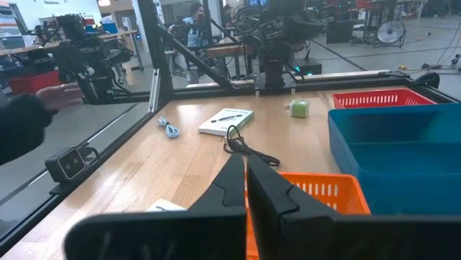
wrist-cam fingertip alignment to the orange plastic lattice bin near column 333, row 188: 11 cm right, 10 cm down.
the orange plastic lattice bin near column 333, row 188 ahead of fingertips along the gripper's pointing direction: 13 cm.
